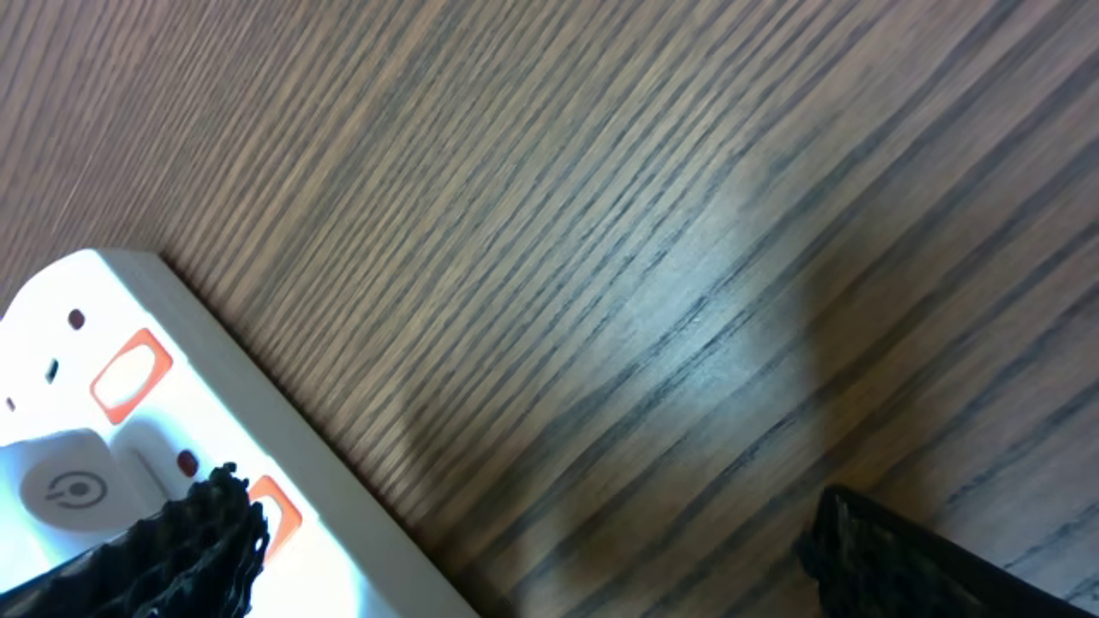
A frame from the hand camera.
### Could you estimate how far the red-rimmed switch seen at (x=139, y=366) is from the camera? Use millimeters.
Approximately 139 mm.

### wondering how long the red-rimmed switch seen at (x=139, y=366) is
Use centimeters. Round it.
around 2 cm

